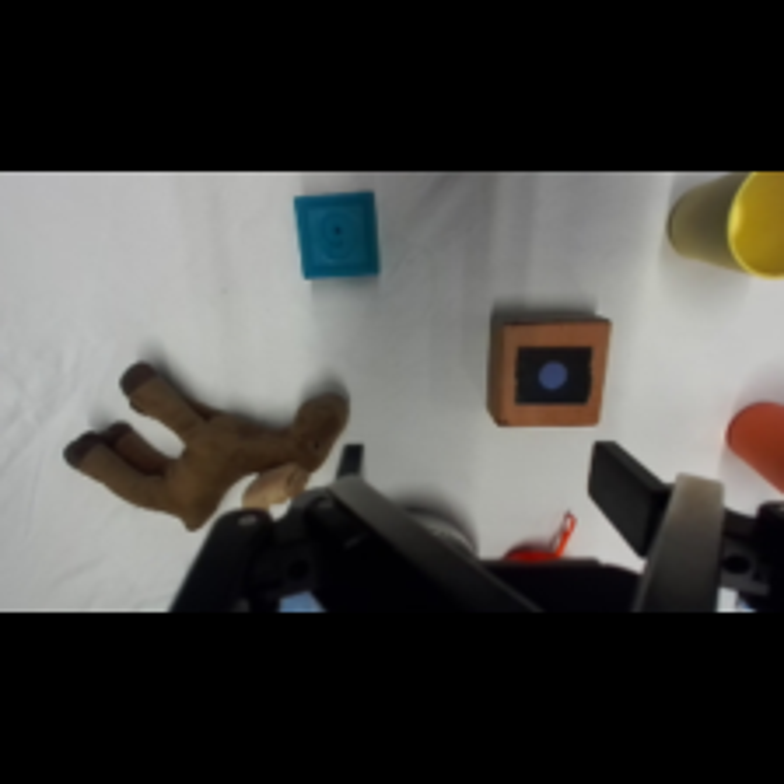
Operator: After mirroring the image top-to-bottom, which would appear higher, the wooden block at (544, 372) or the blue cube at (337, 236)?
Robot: The wooden block.
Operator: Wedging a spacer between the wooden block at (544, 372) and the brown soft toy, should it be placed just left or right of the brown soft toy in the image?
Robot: Right.
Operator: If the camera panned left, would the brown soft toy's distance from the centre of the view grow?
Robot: No.
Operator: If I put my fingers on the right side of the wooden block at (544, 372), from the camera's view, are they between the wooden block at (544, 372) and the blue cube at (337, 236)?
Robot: No.
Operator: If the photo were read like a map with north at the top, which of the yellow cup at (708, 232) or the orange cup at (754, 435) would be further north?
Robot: The yellow cup.
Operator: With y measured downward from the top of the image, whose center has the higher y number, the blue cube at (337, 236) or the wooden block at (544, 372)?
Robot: The wooden block.
